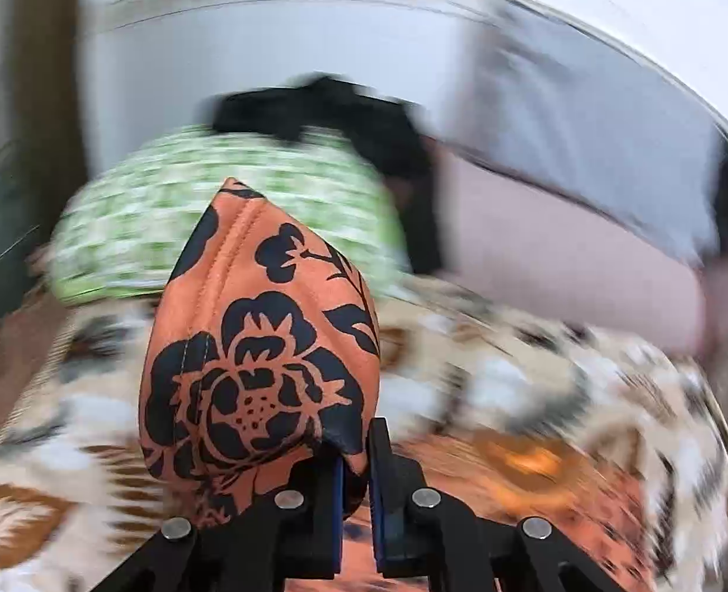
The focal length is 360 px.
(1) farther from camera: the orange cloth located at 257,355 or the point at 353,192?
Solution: The point at 353,192, it's more distant.
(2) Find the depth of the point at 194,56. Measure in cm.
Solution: The camera is 69.0 centimeters from the point at 194,56.
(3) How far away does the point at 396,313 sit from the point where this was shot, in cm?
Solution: About 53.2 centimeters from the camera.
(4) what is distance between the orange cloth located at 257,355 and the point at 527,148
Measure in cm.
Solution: roughly 65.4 centimeters
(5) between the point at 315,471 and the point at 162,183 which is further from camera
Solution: That would be the point at 162,183.
